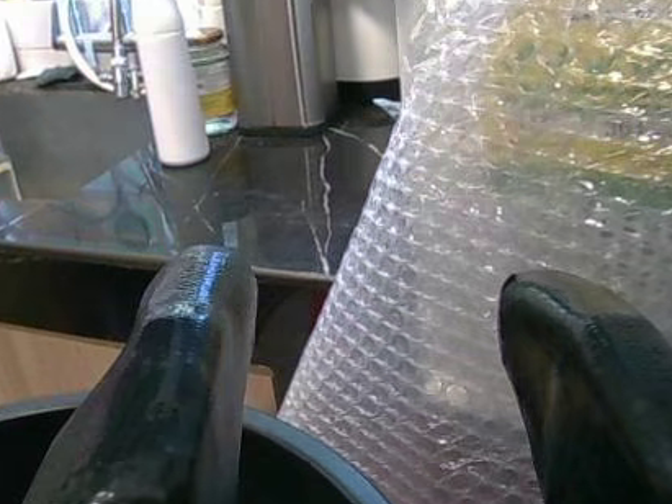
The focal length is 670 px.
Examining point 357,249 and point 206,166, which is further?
point 206,166

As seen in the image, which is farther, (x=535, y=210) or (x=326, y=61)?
(x=326, y=61)

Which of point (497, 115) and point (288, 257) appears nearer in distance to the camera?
point (497, 115)

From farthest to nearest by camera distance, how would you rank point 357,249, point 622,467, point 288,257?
point 288,257 → point 357,249 → point 622,467

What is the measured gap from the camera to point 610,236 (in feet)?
0.679

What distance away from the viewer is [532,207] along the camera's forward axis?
21.1cm

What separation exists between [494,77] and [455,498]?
0.157 meters

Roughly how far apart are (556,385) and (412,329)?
0.176 metres

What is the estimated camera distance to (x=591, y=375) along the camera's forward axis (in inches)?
2.80

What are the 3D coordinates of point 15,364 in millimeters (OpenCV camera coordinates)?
(-352, 123, 725)

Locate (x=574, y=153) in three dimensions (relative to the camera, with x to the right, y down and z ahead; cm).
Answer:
(7.1, -3.0, 20.0)

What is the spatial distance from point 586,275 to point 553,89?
0.060 m

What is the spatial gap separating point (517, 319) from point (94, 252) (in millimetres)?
552

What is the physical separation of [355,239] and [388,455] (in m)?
0.088

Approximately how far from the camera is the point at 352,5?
80.1 cm

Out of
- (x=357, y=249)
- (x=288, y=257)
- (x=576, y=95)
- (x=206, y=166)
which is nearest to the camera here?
(x=576, y=95)

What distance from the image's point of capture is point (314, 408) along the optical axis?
0.999ft

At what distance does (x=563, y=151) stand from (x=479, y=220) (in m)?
0.035

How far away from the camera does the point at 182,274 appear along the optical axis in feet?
0.289

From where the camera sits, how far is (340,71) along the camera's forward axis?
0.840m

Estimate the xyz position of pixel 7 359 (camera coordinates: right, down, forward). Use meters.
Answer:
(-0.363, 0.118, 0.728)

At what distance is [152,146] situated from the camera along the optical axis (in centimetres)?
82.5

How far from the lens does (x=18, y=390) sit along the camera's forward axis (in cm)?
74.6
